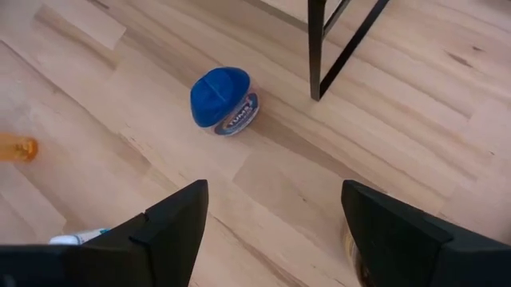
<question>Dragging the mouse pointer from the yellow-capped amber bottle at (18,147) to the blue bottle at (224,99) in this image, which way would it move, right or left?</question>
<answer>right</answer>
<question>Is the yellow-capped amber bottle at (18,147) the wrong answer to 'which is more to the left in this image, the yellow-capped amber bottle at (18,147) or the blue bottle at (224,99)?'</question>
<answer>no</answer>
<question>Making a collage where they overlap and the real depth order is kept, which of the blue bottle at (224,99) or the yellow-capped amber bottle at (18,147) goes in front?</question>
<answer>the blue bottle</answer>
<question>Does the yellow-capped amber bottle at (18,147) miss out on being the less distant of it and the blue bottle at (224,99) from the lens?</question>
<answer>yes</answer>
